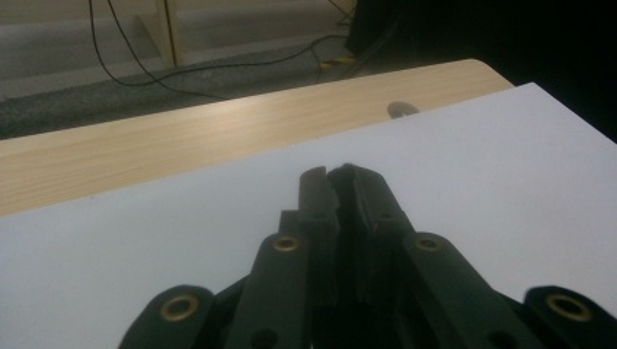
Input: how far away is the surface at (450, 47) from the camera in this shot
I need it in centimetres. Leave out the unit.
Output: 129
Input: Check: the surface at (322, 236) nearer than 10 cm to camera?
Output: yes
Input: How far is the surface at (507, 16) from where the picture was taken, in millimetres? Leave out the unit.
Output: 1076
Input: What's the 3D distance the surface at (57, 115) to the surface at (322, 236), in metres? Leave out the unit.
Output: 1.37
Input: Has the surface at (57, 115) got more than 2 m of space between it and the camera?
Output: no
